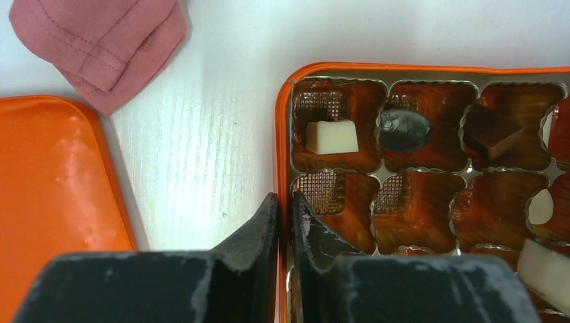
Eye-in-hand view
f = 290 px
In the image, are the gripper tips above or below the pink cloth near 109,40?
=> The gripper tips appear below the pink cloth near 109,40 in the image.
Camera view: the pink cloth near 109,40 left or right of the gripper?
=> The pink cloth near 109,40? left.
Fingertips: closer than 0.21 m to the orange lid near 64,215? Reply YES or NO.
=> YES
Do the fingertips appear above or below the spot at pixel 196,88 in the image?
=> The fingertips appear below the spot at pixel 196,88 in the image.
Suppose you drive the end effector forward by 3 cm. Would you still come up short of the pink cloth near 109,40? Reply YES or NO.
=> YES
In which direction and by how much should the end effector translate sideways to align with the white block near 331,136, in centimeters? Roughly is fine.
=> Roughly 2 cm right.
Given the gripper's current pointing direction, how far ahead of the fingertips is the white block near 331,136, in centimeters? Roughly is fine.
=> Looks like 2 cm.
